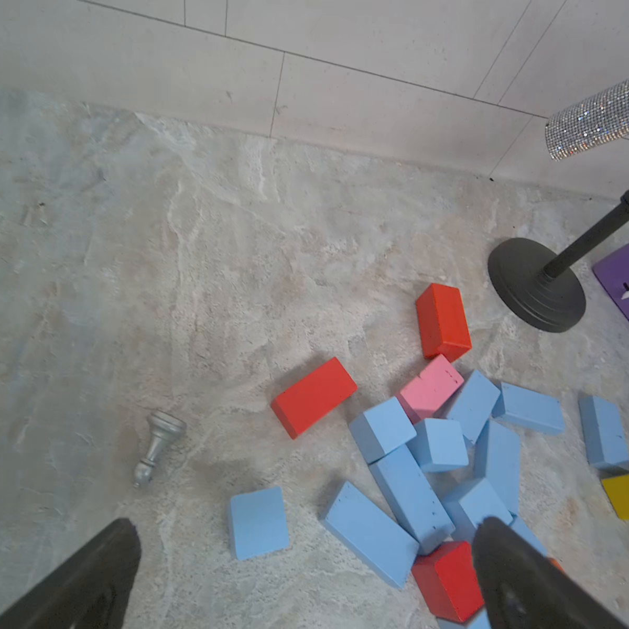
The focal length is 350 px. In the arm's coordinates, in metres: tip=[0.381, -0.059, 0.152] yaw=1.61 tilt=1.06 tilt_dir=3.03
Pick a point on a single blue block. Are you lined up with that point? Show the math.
Single blue block: pixel (257, 522)
Spot straight below the gripper: (254, 548)
Error right in the image ≈ 0.000 m
Error up in the image ≈ 0.012 m
Image right, in the arm's axes = (cos(yaw), sin(yaw)) = (cos(1.61), sin(1.61)) = (-0.039, 0.999)
Image up, in the arm's axes = (-sin(yaw), cos(yaw)) = (-0.999, -0.039)
Move = error right × image right + error up × image up = 0.000 × (-0.039, 0.999) + 0.012 × (-0.999, -0.039) = (-0.012, 0.000) m
Target = tip + move = (0.381, -0.059) + (-0.012, 0.000) = (0.369, -0.059) m
Distance to move = √((-0.012)² + 0.000²) = 0.012 m
Lined up (within 0.02 m)? 0.012 < 0.02, so yes
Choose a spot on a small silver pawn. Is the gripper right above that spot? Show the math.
Small silver pawn: pixel (158, 446)
Spot straight below the gripper: (254, 548)
Error right in the image ≈ -0.058 m
Error up in the image ≈ 0.049 m
Image right, in the arm's axes = (cos(yaw), sin(yaw)) = (cos(1.61), sin(1.61)) = (-0.039, 0.999)
Image up, in the arm's axes = (-sin(yaw), cos(yaw)) = (-0.999, -0.039)
Move = error right × image right + error up × image up = -0.058 × (-0.039, 0.999) + 0.049 × (-0.999, -0.039) = (-0.047, -0.060) m
Target = tip + move = (0.381, -0.059) + (-0.047, -0.060) = (0.334, -0.119) m
Distance to move = √((-0.047)² + (-0.060)²) = 0.076 m
Lined up (within 0.02 m)? 0.076 ≥ 0.02, so no
